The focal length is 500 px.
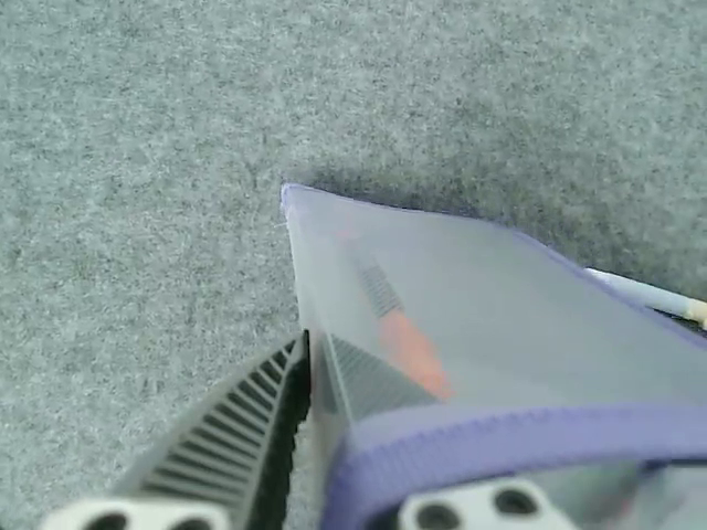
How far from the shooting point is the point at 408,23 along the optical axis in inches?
12.31

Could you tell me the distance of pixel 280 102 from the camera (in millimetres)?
302

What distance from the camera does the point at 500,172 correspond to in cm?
30.3

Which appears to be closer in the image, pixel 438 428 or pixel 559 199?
pixel 438 428

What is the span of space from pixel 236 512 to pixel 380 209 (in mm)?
213

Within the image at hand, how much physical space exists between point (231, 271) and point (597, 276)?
8.31 inches

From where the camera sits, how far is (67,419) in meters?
0.275

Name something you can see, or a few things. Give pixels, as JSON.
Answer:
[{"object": "pouch", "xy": [487, 320]}]

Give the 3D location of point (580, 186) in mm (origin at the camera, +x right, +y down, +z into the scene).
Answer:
(139, -48, 304)

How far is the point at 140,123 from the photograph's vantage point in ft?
0.974

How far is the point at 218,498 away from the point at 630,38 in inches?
14.12

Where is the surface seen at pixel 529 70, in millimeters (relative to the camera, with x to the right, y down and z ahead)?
(111, -122, 312)

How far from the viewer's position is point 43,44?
30.1 cm

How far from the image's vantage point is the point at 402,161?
0.989ft

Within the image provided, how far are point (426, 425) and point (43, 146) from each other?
0.294 meters

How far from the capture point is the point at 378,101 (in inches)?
12.03

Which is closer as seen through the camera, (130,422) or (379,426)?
(379,426)

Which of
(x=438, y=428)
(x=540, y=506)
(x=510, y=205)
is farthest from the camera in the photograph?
(x=510, y=205)
